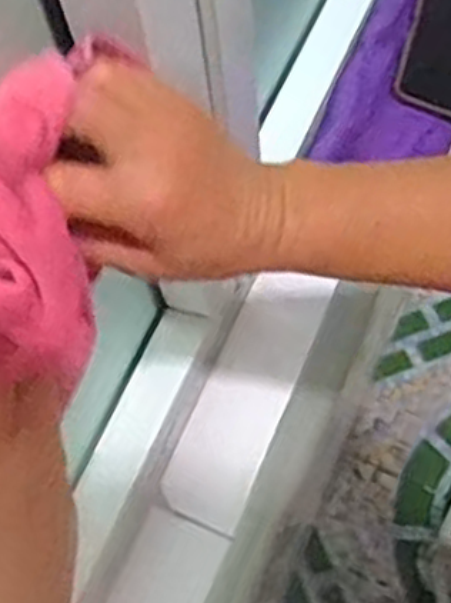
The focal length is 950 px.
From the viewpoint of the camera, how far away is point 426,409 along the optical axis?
4.724 feet

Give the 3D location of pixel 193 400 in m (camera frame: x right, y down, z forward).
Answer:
(-0.025, 0.076, 0.755)

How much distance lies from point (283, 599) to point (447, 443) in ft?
1.076

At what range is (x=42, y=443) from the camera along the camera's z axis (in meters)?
0.411

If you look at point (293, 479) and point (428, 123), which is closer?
point (428, 123)

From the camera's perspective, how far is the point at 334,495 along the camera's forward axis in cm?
140.0

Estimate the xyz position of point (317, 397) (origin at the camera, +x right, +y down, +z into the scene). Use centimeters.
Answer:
(13.7, 14.2, 144.5)

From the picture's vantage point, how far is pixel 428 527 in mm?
1386

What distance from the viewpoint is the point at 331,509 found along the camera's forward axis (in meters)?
1.389

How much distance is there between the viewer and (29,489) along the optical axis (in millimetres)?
405

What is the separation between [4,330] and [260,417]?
0.399m

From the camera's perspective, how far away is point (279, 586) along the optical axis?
52.70 inches

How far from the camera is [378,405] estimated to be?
1.446 meters

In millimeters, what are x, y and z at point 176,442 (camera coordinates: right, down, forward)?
(-38, 107, 750)

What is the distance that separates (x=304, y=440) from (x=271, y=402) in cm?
68.3

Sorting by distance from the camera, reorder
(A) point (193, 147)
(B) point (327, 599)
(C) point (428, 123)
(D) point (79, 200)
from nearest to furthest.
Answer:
(D) point (79, 200)
(A) point (193, 147)
(C) point (428, 123)
(B) point (327, 599)

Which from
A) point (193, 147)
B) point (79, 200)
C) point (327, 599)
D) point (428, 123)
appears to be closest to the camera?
point (79, 200)

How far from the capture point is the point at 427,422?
143.3cm

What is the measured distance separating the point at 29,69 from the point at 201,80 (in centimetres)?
11.0

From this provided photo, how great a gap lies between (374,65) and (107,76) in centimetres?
49.4

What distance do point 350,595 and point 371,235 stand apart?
100.4cm

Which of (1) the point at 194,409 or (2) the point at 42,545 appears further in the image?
(1) the point at 194,409
